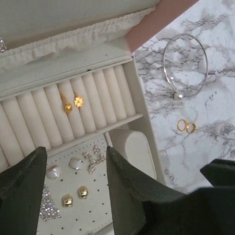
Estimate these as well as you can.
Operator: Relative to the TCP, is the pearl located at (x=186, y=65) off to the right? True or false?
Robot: true
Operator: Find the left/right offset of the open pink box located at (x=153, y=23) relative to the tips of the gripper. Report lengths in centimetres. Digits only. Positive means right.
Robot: +6.7
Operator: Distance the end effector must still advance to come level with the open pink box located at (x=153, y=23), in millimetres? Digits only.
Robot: 108
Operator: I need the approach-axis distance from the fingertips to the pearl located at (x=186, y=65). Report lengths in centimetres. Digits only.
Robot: 23.9
